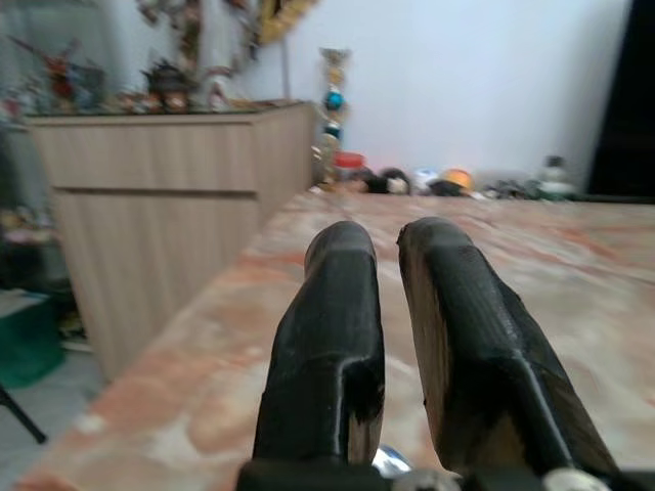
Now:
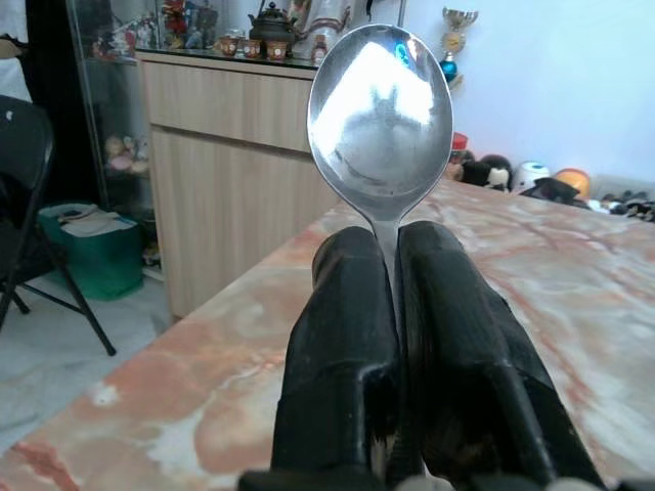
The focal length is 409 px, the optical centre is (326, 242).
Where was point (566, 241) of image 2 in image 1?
[458, 225]
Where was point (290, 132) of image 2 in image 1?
[203, 174]
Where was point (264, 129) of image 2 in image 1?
[177, 175]
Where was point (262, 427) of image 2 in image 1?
[246, 411]
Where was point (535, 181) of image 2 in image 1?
[427, 184]
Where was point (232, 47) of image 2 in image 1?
[130, 102]
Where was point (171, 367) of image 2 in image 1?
[147, 388]
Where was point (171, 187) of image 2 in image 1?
[86, 248]
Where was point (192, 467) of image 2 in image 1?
[191, 455]
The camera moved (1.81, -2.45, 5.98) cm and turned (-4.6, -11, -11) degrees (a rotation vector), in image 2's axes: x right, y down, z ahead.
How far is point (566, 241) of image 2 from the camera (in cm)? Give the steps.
Same point in image 1: (458, 225)
Lens distortion: small
With the camera's turn undone = (458, 225) rotated by (4.6, 11, 11) degrees = (556, 225)
Parallax in y = 225 - 241 = -16 px
Pixels from centre = 225 - 242 = -17 px
Depth = (focal length * move down - pixels from centre * move ahead) / parallax = (409 * (-2.45) - (-17) * 5.98) / (-16) = (-1002.05 - (-101.66)) / (-16) = -900.39 / (-16) = 56.3 cm
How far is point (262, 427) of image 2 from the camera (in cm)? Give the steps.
Same point in image 1: (246, 411)
Lens distortion: small
With the camera's turn undone = (246, 411) rotated by (4.6, 11, 11) degrees = (300, 360)
Parallax in y = 360 - 427 = -67 px
Pixels from centre = 360 - 242 = 118 px
Depth = (focal length * move down - pixels from centre * move ahead) / parallax = (409 * (-2.45) - 118 * 5.98) / (-67) = (-1002.05 - 705.64) / (-67) = -1707.69 / (-67) = 25.5 cm
